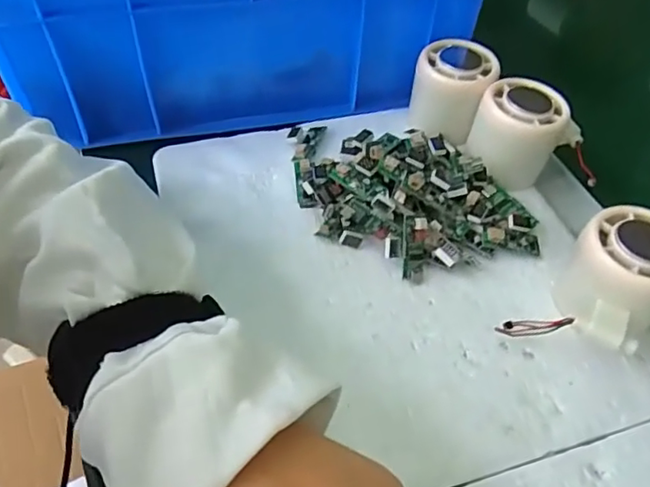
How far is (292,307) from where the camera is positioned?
12.76 inches

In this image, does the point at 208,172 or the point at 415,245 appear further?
the point at 208,172

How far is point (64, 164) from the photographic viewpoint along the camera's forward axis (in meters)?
0.263

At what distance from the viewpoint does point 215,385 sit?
19.8cm

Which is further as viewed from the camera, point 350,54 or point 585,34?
point 585,34

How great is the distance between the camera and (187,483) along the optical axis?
18.2 cm

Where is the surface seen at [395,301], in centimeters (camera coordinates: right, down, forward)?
(4.0, 3.3, 32.6)

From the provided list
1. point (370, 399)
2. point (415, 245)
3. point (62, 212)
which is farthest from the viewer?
point (415, 245)

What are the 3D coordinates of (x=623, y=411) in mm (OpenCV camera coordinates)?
(153, 86, 293)

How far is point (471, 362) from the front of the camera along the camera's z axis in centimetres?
30.4

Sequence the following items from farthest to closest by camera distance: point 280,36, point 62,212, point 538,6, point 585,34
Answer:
point 585,34 → point 538,6 → point 280,36 → point 62,212

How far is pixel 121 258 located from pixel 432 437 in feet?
0.550

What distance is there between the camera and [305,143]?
401mm

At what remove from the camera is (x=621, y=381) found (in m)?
0.303

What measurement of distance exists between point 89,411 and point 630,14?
1193 millimetres

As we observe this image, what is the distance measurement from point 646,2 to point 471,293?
1.000m

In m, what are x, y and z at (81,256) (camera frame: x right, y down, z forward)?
(-0.097, 0.005, 0.225)

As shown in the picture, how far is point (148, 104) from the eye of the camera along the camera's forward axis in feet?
1.305

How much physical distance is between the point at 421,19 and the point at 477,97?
67 millimetres

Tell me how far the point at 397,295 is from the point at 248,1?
20.0cm

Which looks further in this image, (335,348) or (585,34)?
(585,34)

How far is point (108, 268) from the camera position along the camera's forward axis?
0.749ft

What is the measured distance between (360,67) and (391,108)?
4.4 centimetres
